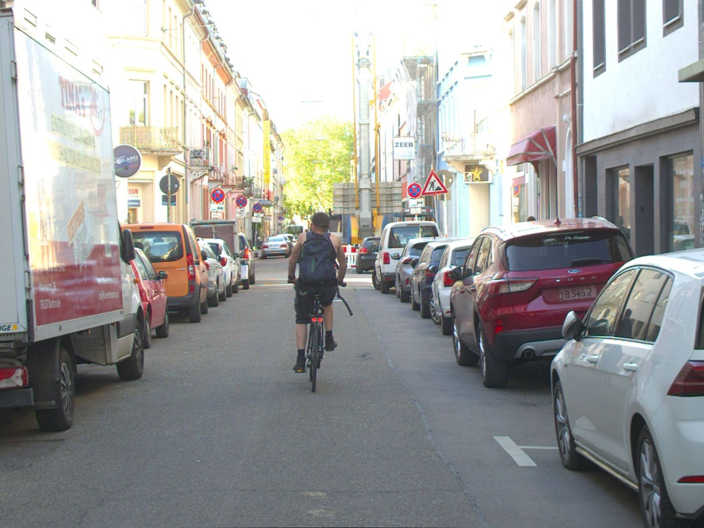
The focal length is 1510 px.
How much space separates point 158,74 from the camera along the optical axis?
59.5 meters

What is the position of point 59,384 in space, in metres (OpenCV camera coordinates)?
(-2.33, 0.95, 11.97)

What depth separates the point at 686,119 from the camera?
2309cm

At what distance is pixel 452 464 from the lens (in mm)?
10267

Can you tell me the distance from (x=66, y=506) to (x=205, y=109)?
66159mm

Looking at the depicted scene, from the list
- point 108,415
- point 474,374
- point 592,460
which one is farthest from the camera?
point 474,374

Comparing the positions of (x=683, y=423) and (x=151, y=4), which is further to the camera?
(x=151, y=4)

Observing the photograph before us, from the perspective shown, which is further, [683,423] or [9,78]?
[9,78]

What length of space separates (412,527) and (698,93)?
637 inches

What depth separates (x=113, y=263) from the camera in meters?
13.9

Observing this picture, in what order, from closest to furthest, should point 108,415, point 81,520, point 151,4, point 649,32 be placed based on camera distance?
point 81,520 → point 108,415 → point 649,32 → point 151,4

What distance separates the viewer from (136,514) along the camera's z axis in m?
8.33

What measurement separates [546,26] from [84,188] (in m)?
28.3

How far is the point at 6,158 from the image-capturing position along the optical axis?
10778mm

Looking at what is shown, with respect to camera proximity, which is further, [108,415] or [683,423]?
[108,415]

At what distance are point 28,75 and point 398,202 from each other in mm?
59046

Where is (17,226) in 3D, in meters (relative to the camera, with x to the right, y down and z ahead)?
(-2.40, -0.27, 10.80)

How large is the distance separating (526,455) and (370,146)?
192ft

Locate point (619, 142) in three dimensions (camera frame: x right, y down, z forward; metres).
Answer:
(5.06, -2.28, 28.53)

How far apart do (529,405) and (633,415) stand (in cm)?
593

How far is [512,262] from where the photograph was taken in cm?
1528

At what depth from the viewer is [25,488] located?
31.2 feet

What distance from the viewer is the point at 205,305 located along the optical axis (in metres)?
26.8
